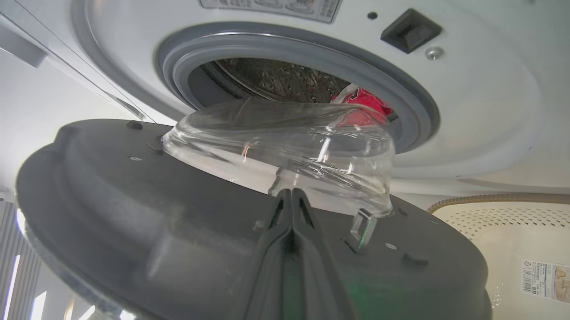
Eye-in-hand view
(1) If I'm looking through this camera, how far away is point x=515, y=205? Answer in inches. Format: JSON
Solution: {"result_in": 13.0}
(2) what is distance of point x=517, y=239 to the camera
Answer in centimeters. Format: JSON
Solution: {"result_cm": 37.9}
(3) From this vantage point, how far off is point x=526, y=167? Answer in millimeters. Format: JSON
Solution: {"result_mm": 247}
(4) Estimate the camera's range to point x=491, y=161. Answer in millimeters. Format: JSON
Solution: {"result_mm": 265}
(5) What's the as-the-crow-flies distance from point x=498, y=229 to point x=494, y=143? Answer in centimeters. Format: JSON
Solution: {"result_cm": 25.5}
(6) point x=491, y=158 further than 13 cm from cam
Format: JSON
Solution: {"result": true}
